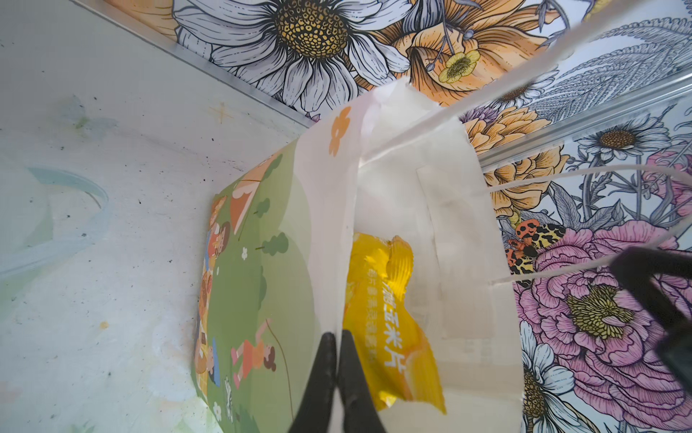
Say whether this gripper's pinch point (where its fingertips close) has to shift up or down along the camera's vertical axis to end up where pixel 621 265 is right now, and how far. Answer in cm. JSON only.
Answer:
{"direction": "up", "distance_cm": 2.4}

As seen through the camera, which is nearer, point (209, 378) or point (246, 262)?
point (246, 262)

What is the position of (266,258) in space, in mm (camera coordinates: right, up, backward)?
(-40, -27, -139)

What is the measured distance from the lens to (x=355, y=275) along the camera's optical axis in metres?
0.131

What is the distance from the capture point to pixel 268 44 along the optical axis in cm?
36.2

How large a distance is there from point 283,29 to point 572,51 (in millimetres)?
451

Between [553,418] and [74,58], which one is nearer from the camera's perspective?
[74,58]

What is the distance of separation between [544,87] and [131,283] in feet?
2.327

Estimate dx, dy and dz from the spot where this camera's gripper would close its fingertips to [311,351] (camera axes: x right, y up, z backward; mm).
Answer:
(-10, -4, -6)

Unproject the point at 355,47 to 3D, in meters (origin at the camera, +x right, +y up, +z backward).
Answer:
(0.028, 0.231, -0.372)

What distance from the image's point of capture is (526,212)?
1.989 feet

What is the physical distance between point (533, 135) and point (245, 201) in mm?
713

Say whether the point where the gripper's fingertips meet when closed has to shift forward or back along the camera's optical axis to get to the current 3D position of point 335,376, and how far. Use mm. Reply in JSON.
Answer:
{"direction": "back", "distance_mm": 22}

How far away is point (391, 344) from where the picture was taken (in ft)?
0.364

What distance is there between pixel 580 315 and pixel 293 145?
0.691 metres

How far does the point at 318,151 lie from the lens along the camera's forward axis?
12.4cm

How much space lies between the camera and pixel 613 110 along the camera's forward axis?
0.508m

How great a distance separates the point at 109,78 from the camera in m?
0.269

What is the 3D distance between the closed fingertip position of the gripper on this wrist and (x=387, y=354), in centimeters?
2.9

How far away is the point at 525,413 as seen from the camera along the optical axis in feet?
1.766

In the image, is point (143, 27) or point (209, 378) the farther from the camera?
point (143, 27)

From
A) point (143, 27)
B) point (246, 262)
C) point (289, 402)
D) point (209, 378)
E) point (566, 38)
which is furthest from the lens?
point (566, 38)

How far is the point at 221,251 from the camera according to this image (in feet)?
0.654

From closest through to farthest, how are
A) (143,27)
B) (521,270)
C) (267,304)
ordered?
(267,304) < (143,27) < (521,270)

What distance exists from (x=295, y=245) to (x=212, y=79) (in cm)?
34.8

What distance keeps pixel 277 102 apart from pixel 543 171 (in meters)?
0.643

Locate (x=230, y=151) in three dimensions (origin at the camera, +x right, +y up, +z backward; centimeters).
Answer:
(-15.3, 7.7, -34.7)
